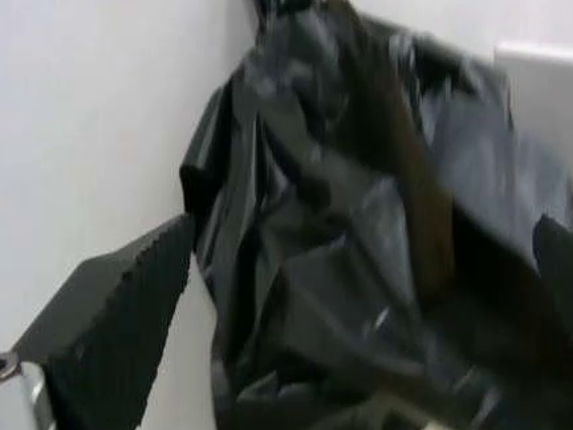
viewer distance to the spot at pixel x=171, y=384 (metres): 0.389
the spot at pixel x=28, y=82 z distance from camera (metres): 0.288
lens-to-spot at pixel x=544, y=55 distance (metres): 0.565
